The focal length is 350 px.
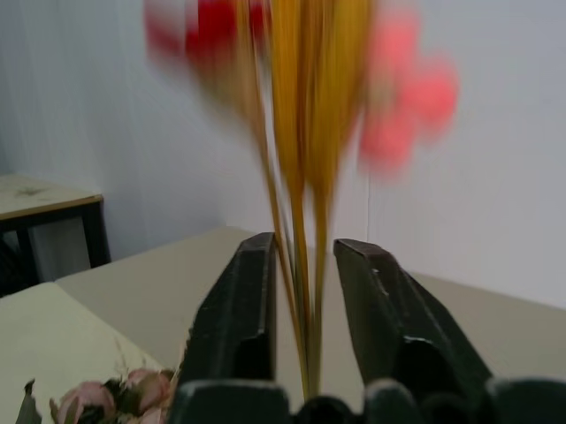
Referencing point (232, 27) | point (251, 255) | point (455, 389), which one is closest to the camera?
point (455, 389)

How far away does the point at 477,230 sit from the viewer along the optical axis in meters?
0.544

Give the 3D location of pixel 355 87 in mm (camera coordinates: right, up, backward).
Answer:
(21, 34, -93)

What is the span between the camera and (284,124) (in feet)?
0.307

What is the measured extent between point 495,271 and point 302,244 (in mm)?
560

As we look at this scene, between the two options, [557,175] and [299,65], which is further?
[557,175]

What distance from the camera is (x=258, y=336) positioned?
6.1 centimetres

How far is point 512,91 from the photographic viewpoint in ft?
1.544

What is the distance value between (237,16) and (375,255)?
0.272 feet

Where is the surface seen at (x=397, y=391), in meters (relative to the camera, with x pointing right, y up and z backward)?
(0.019, -0.028, -0.054)

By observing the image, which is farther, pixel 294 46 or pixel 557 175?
pixel 557 175

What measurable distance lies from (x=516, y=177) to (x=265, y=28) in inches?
20.87

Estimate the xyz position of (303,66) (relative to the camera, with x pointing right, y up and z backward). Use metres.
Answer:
(0.006, 0.037, -0.089)

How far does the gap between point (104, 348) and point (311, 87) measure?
1.561 ft

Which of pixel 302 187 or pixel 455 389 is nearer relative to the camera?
pixel 455 389

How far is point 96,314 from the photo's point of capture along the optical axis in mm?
535

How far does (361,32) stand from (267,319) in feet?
0.248

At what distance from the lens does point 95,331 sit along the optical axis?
1.603ft

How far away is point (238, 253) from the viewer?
8.1cm

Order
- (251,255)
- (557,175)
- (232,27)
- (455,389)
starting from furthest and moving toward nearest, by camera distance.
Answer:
(557,175) > (232,27) > (251,255) > (455,389)

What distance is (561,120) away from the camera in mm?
449

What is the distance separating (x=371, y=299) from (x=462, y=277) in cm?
58.8

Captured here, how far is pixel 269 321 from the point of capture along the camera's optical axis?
6.4 cm
